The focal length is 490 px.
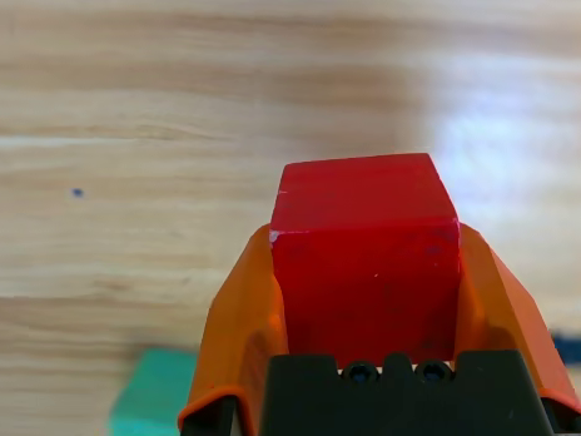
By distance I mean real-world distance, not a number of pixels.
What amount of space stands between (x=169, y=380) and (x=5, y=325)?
9.1 centimetres

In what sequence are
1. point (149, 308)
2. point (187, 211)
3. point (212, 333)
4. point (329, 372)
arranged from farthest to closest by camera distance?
point (149, 308)
point (187, 211)
point (212, 333)
point (329, 372)

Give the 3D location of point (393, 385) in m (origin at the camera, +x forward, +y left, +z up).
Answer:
(0.075, -0.016, -0.026)

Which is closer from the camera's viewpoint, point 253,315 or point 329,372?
point 329,372

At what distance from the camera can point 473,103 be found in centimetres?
17.3

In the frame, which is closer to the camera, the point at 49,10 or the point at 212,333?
the point at 212,333

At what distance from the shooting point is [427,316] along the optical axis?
0.372ft

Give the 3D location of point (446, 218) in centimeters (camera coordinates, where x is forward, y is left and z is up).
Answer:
(10.4, -3.4, 0.0)

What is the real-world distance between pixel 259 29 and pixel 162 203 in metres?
0.082

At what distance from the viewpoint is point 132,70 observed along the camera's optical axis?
0.612 feet

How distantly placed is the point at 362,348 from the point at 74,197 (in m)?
0.150

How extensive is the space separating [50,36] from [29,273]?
110 mm

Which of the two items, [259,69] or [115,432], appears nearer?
[259,69]

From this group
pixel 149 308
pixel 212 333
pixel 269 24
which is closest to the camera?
pixel 212 333

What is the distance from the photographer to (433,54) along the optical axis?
6.60 inches

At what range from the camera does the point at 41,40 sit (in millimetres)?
186

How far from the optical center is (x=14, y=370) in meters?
0.267

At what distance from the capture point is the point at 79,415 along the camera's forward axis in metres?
0.276

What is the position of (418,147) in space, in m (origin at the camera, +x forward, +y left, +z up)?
(0.183, -0.049, 0.027)

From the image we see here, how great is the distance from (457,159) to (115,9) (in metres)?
0.135

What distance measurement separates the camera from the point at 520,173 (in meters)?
0.182

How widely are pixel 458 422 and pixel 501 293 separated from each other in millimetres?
41

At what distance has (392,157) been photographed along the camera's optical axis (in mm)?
135
